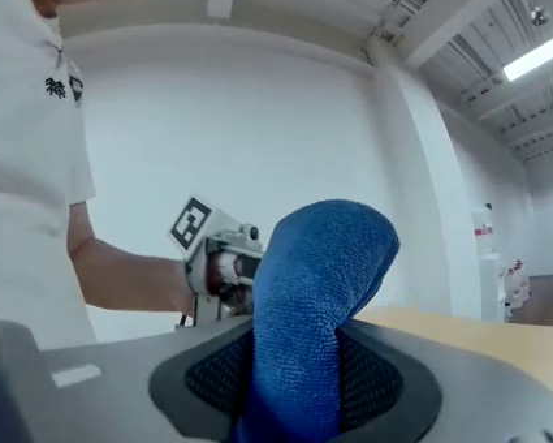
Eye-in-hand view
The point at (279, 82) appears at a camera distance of 1126 mm.
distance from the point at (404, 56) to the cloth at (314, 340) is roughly 2092 mm
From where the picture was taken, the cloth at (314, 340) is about 79 mm away.
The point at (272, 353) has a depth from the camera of 81 mm.
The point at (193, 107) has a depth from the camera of 990 mm.
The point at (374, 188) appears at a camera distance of 1131 mm.
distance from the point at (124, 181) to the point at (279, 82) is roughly 1079 mm
